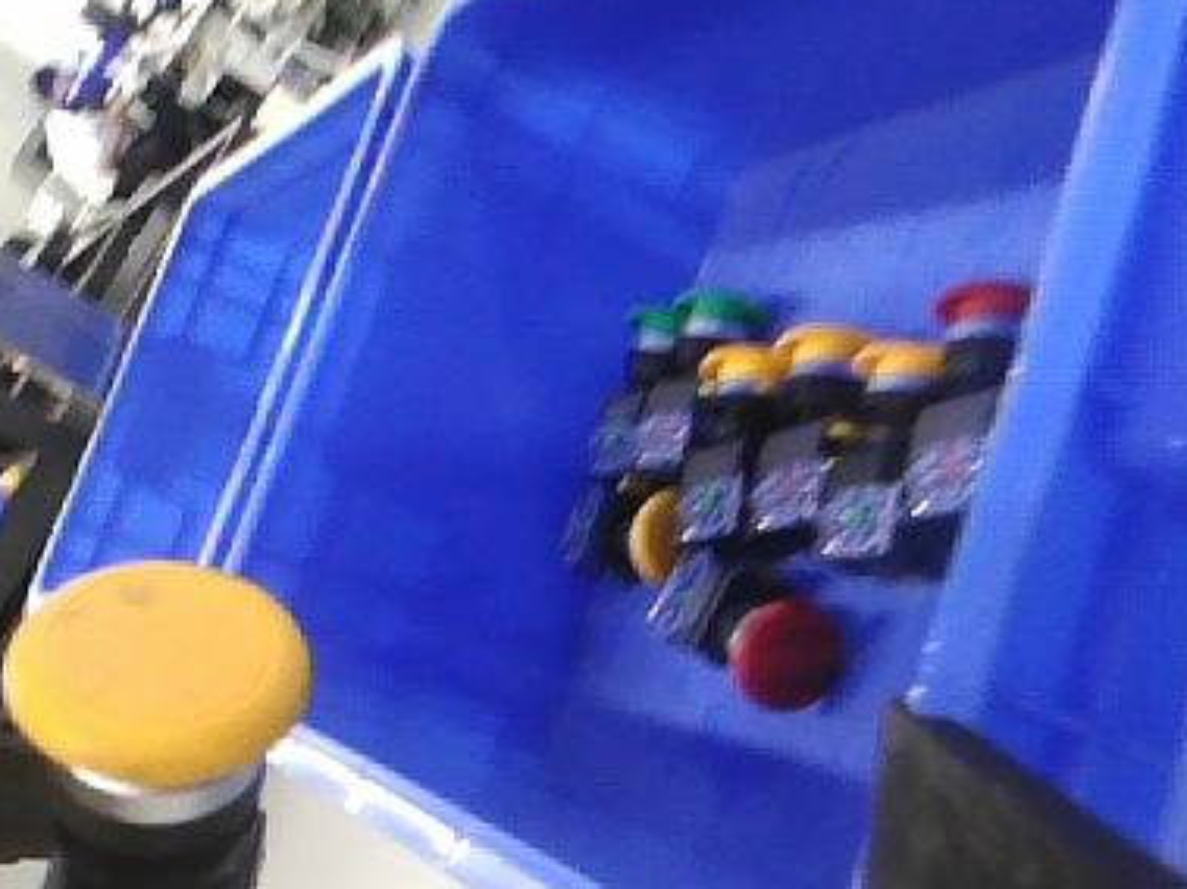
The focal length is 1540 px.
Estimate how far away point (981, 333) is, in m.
0.48
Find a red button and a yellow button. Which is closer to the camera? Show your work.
Red button: pixel (787, 649), depth ≈ 51.3 cm
Yellow button: pixel (155, 674), depth ≈ 19.4 cm
Depths: 19.4 < 51.3
Answer: yellow button
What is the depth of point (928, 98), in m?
0.59
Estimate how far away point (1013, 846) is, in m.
0.09
